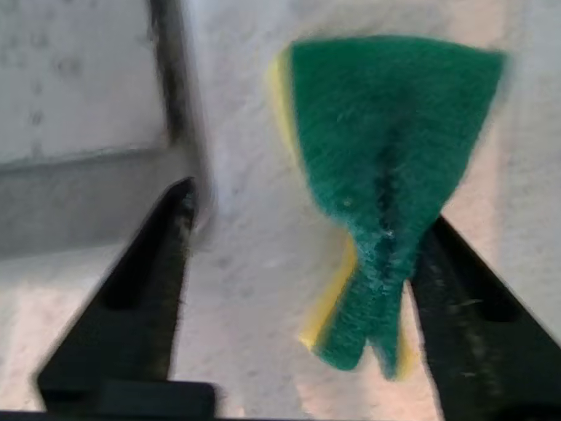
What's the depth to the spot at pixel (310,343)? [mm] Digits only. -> 147
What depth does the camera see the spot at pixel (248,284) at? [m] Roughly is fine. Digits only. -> 0.14
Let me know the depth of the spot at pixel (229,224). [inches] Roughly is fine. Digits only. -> 5
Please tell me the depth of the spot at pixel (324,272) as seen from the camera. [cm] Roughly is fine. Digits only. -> 14
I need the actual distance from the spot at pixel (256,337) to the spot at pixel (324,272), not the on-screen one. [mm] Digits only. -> 34
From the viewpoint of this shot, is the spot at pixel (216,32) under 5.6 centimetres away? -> nope
